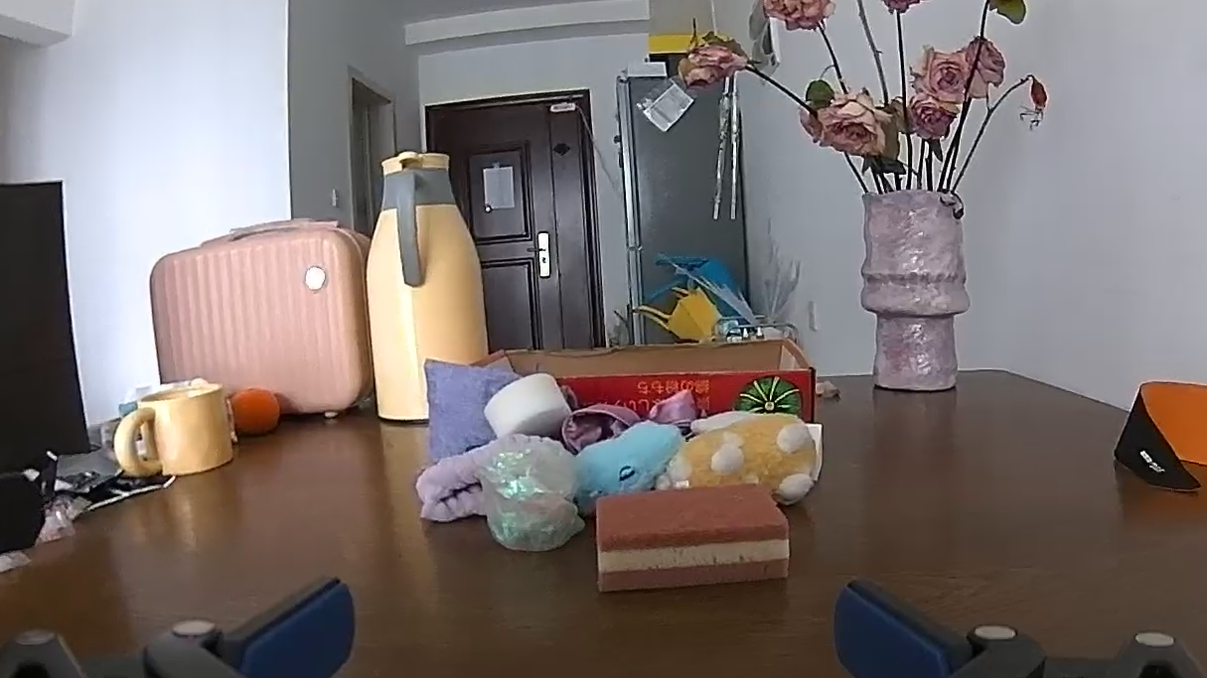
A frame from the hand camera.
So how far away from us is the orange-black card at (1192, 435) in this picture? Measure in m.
0.456m.
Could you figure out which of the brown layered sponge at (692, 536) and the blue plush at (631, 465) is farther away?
It would be the blue plush.
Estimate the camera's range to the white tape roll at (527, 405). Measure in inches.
Close to 21.2in.
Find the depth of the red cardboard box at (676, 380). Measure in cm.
Looks like 60.8cm.
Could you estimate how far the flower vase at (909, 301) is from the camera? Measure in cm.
Its depth is about 81.1cm.
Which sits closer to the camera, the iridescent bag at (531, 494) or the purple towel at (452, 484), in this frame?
I'd say the iridescent bag.
